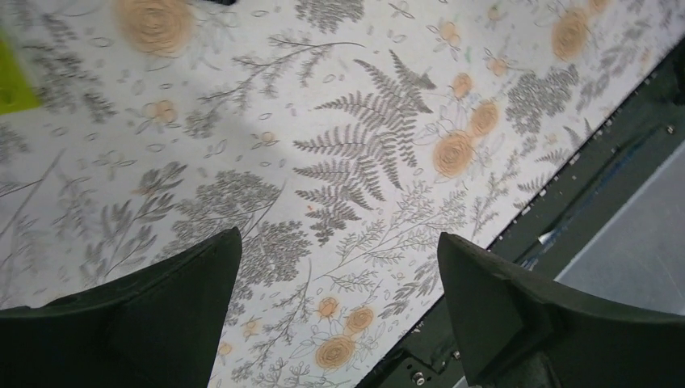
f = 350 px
estimated depth of point (443, 101) (m)	0.28
3D dist point (452, 46) to point (539, 111) (m)	0.12
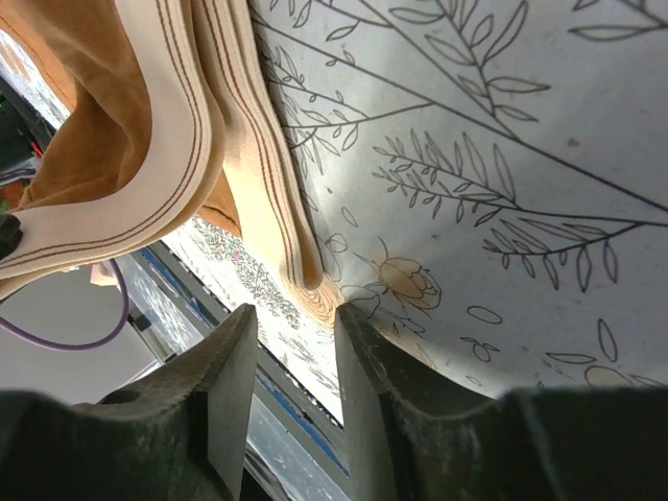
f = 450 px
estimated depth of point (378, 152) (m)	0.09
3D dist point (305, 140) to point (557, 421) (m)	0.09
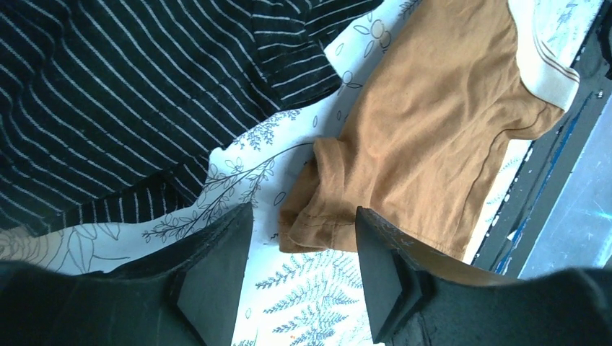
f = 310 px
estimated depth of point (579, 295) (m)	0.03
3D dist point (247, 15) to point (35, 169) (m)	0.08
